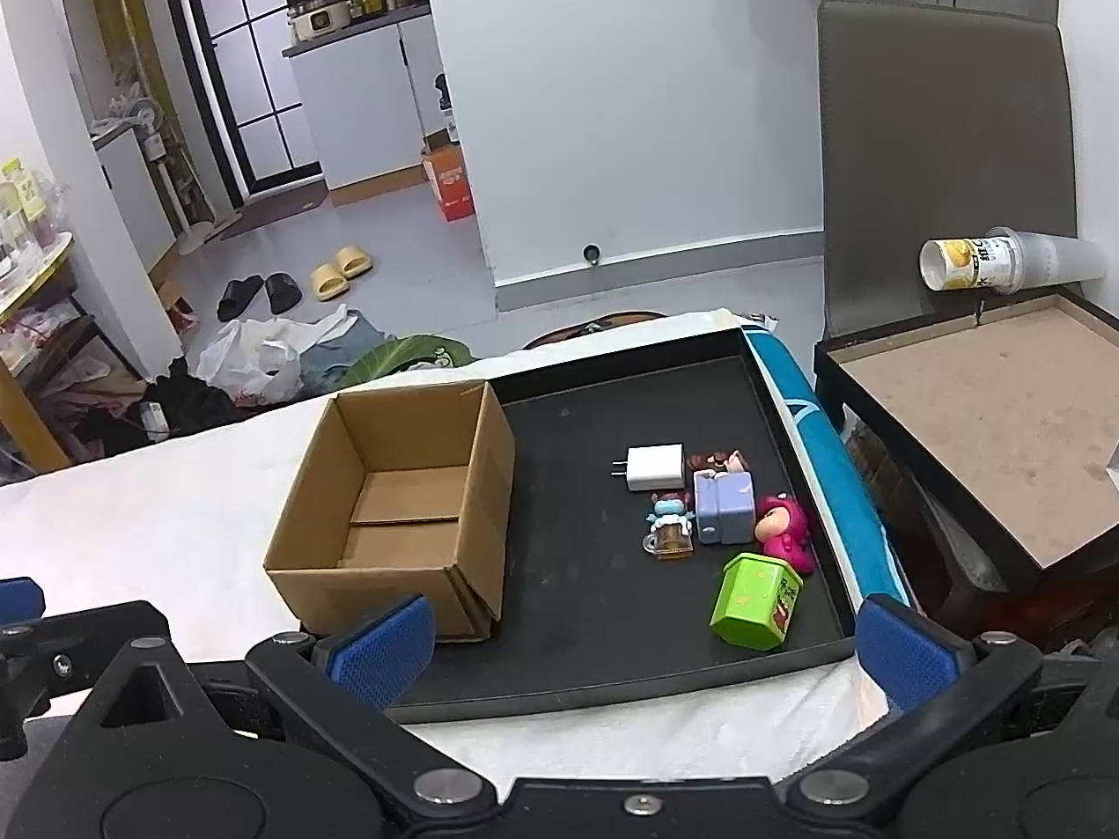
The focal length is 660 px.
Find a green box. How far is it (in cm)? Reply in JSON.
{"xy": [757, 602], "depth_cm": 41.6}
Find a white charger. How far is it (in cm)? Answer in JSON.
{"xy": [658, 467], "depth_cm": 54.9}
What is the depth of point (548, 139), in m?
1.446
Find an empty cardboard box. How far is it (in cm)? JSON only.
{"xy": [394, 506], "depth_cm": 56.8}
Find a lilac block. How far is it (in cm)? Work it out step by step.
Pixel: (725, 510)
Edge pixels: (723, 471), (725, 545)
Size in the image = √((725 - 723)² + (545 - 471)²) = 74 px
True size ≈ 5.8 cm
Depth = focal length × true size / size in the image = 660 × 5.8 / 74 = 51.7 cm
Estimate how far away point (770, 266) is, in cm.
172.4
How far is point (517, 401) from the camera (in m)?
0.666
